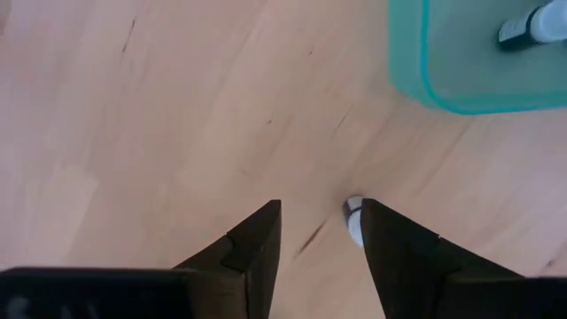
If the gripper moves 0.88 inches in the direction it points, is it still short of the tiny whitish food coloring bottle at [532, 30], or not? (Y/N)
Y

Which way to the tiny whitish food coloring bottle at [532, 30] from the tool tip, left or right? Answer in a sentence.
Relative to the gripper, the tiny whitish food coloring bottle at [532, 30] is on the right.

